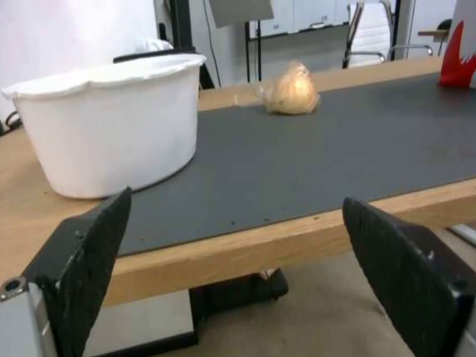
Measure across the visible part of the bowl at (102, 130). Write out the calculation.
True span ≈ 18.4 cm
Edge pixels: (32, 145), (197, 111)
Span in pixels = √((197 - 32)² + (145 - 111)²) = 168 px
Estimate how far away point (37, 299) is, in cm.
7.2
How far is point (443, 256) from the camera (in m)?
0.082
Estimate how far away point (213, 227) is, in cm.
24.2
